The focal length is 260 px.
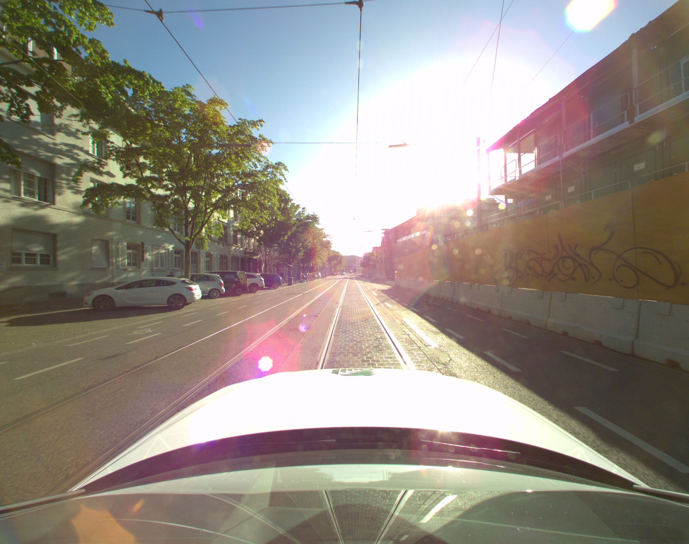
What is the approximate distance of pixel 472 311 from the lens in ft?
31.9

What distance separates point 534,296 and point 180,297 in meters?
13.9

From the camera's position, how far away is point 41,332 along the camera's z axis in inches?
284

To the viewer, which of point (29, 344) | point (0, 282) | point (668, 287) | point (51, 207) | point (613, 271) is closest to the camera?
point (668, 287)

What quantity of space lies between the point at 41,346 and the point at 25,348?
262 millimetres

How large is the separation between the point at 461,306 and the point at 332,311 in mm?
5678

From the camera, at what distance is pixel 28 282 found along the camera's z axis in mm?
11224

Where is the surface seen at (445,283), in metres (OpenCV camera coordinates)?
(5.22, 0.70, 14.00)

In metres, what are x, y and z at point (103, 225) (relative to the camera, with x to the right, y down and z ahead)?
(-13.99, -2.56, 14.68)

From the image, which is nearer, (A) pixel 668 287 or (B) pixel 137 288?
(A) pixel 668 287

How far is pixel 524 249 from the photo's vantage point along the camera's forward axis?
758 cm

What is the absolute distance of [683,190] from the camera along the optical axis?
3957 millimetres

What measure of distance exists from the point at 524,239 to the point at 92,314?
51.0 ft

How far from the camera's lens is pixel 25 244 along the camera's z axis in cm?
1123

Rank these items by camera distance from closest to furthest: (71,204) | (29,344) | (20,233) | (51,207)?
(29,344)
(20,233)
(51,207)
(71,204)

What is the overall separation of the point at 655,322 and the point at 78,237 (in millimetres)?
21272

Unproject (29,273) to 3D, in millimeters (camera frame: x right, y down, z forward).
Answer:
(-13970, 120, 11250)

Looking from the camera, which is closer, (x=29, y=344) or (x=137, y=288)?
(x=29, y=344)

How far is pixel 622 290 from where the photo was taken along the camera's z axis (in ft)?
16.1

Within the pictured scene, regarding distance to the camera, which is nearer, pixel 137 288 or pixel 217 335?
pixel 217 335

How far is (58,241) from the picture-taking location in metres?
12.4

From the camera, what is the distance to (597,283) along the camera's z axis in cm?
541

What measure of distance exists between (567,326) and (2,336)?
559 inches
